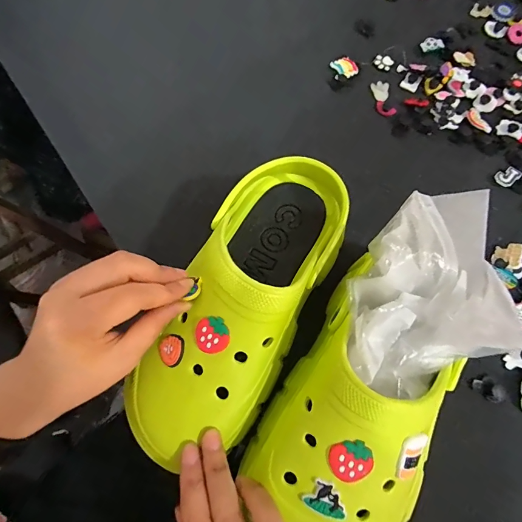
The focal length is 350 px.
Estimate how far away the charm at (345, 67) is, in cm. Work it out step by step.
Edge pixels: (329, 67), (359, 67)
True span ≈ 3.7 cm
Span in the image = 359 − 329 = 30 px
Distance = focal length × true span ÷ span in the image = 350 × 3.7 ÷ 30 = 43.2 cm
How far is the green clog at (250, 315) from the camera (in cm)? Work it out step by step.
Edge pixels: (324, 162), (159, 466)
True span ≈ 26.9 cm
Span in the image = √((324 − 159)² + (466 − 162)²) = 346 px
Distance = focal length × true span ÷ span in the image = 350 × 26.9 ÷ 346 = 27.2 cm
